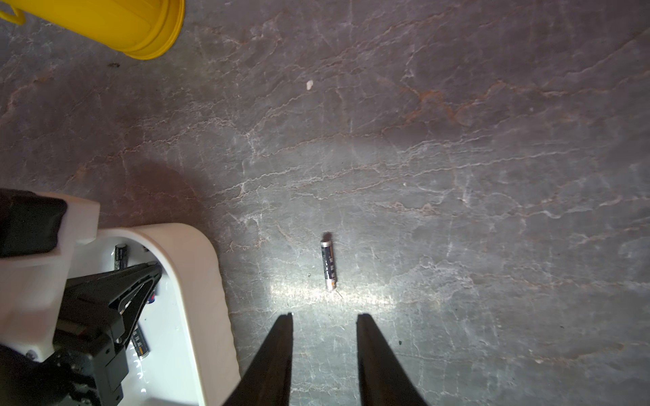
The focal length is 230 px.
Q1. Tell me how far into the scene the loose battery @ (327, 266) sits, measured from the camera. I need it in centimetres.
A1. 20.3 cm from the camera.

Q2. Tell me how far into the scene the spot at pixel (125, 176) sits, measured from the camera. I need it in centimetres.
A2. 24.3 cm from the camera.

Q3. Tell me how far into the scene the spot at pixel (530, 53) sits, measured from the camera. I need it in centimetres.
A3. 16.2 cm from the camera.

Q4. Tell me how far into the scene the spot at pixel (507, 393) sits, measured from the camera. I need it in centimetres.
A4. 19.9 cm from the camera.

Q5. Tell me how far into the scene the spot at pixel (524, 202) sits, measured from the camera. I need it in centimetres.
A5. 17.6 cm from the camera.

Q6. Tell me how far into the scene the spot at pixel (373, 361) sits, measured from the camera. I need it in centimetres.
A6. 6.8 cm from the camera.

